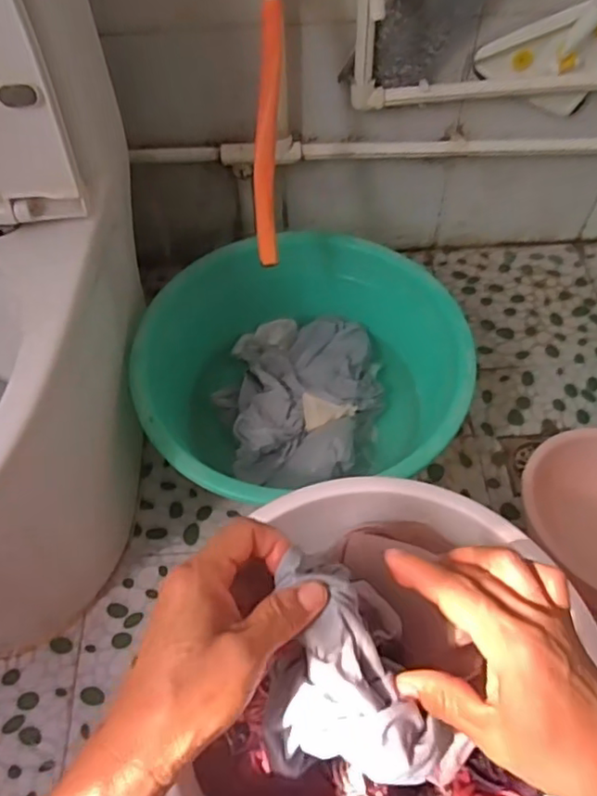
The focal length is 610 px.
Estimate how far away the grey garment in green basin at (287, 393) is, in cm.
96.2
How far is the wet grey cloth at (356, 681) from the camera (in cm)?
34.2
